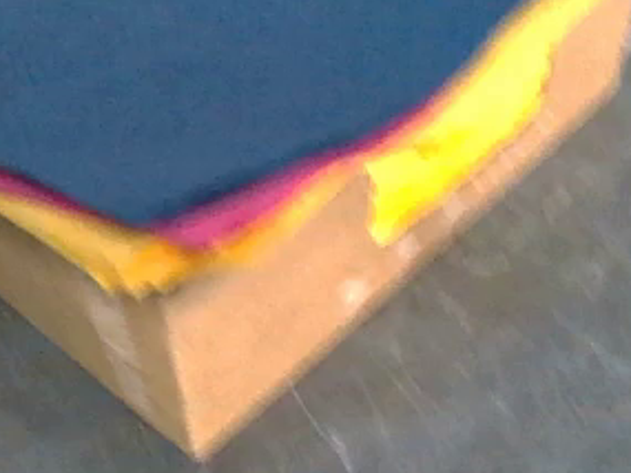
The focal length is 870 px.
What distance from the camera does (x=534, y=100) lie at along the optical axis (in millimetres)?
254

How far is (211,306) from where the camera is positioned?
7.19 inches

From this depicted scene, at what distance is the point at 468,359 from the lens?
0.755 feet

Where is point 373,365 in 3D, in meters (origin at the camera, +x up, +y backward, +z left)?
(-0.034, -0.229, -0.014)

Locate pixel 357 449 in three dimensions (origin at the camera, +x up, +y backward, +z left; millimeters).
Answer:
(-51, -210, -10)

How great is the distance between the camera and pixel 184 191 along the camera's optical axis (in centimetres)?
17.4

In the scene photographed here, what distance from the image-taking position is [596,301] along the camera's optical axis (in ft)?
0.802

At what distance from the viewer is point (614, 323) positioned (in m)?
0.238

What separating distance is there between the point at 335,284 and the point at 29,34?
0.111m

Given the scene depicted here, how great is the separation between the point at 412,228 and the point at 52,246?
0.101m

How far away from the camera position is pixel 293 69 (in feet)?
0.713

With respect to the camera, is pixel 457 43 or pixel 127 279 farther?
pixel 457 43

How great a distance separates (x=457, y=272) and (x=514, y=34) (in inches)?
2.63

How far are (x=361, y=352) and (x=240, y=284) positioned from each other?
59 mm

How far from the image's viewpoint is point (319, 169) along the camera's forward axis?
187 mm

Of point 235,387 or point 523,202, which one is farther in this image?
point 523,202

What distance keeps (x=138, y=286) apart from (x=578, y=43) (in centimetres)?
16.3

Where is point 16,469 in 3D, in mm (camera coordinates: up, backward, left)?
(-58, -207, 75)

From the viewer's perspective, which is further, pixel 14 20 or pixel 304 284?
pixel 14 20

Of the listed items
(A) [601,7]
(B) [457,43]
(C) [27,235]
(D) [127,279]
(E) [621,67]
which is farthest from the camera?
(E) [621,67]

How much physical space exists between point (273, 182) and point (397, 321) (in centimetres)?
7.4

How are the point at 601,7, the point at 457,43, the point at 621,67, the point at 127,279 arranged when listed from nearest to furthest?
1. the point at 127,279
2. the point at 457,43
3. the point at 601,7
4. the point at 621,67

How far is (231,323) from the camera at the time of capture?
0.192 meters
